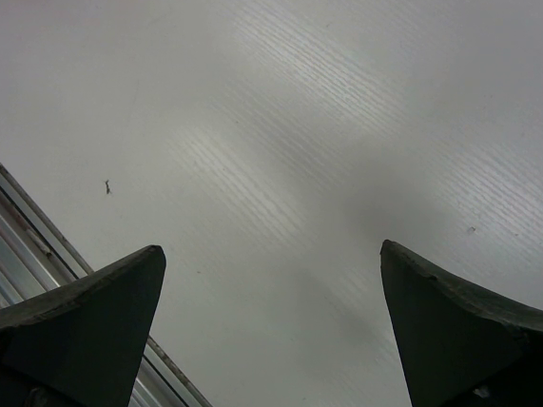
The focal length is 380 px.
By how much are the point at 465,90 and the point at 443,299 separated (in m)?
0.184

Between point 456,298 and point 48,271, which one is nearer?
point 456,298

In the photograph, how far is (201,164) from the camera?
29.8 centimetres

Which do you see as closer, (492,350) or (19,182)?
(492,350)

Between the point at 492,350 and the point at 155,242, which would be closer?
the point at 492,350

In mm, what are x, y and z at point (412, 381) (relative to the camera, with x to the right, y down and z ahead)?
(43, 54, 112)

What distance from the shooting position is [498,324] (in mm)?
67

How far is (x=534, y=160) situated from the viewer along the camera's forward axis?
215mm

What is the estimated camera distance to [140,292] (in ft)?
0.409

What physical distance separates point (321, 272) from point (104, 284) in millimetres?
185

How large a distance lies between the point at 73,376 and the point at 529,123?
0.251 m

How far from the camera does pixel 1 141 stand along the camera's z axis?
1.246 ft

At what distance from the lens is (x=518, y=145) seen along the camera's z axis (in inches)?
8.56

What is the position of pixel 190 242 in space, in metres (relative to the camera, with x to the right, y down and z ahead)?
(-0.065, 0.032, 0.304)

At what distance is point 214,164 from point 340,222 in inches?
4.24

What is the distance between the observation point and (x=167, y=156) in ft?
1.012

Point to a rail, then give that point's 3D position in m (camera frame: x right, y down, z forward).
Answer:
[34,220], at (-0.232, 0.016, 0.373)

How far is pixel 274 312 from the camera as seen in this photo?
11.04 inches
